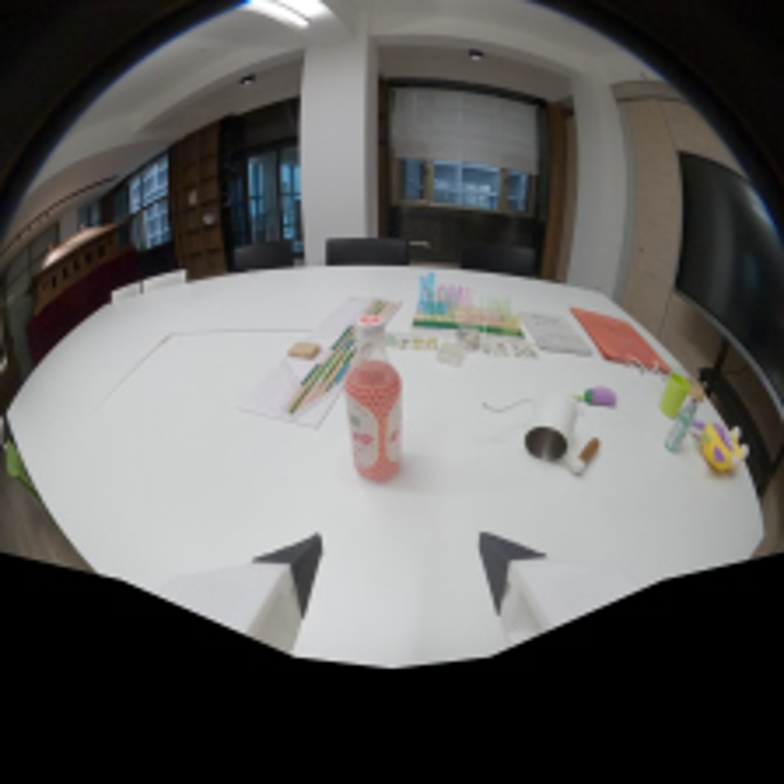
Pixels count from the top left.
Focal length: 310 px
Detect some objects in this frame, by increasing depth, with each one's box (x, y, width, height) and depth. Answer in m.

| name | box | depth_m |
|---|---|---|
| pink drink bottle | [346, 315, 56, 168] | 0.318 |
| brown handled tool | [567, 438, 31, 38] | 0.404 |
| purple plastic object | [584, 385, 32, 21] | 0.523 |
| white paper sheet | [238, 298, 144, 129] | 0.575 |
| wooden block | [287, 343, 35, 17] | 0.663 |
| orange folder | [570, 308, 102, 66] | 0.764 |
| white paper sheet | [522, 312, 70, 45] | 0.770 |
| black chair | [326, 238, 84, 28] | 1.662 |
| black chair | [462, 245, 77, 31] | 1.704 |
| black chair | [234, 242, 60, 31] | 1.858 |

